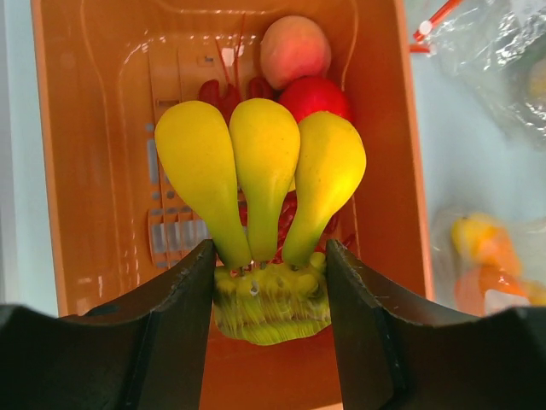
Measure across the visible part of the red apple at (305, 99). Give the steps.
Actual size ≈ 6.7 cm
Edge pixels: (279, 100), (345, 98)
Size in the image = √((345 − 279)² + (100 − 98)²) = 66 px
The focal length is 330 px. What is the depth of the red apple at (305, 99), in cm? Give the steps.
Depth = focal length × actual size / size in the image = 330 × 6.7 / 66 = 33.5 cm
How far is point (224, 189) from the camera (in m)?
0.129
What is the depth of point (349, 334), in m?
0.098
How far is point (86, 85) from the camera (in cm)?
29.0
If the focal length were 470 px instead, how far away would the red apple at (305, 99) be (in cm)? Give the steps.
Depth = focal length × actual size / size in the image = 470 × 6.7 / 66 = 47.7 cm
